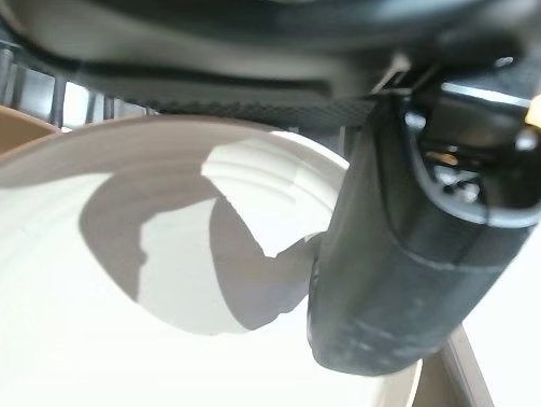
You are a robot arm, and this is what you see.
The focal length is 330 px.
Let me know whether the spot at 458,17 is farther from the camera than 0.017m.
yep

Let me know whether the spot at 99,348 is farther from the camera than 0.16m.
nope

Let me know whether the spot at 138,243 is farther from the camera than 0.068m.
yep

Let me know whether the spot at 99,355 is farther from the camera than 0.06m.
yep

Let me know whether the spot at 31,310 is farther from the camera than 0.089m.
yep

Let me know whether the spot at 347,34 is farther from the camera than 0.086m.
nope

